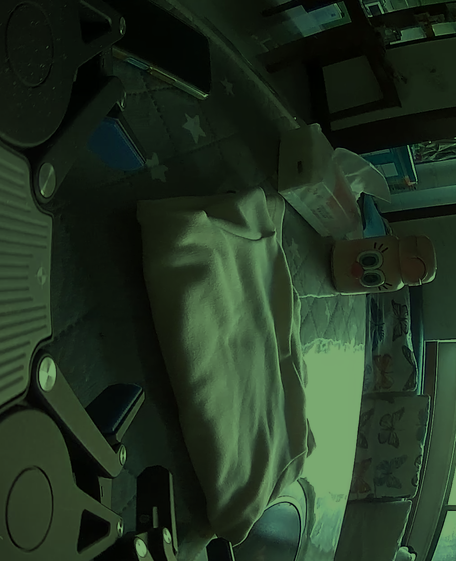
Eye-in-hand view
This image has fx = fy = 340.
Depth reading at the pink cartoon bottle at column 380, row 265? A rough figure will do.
0.42 meters
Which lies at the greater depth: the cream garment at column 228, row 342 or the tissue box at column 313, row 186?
the tissue box
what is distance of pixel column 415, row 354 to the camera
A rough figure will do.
1.65 meters
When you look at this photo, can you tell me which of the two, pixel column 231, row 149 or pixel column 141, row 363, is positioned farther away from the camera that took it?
pixel column 231, row 149
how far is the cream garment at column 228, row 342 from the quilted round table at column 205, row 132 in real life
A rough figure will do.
0.17 meters
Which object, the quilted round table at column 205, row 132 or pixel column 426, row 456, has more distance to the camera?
pixel column 426, row 456
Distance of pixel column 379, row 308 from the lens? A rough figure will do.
1.61 meters
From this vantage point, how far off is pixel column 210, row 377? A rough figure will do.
0.21 meters
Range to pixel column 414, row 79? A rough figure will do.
2.01 meters
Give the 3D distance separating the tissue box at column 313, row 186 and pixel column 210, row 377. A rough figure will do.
0.22 meters
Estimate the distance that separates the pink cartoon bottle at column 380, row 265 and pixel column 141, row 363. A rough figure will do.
0.35 meters
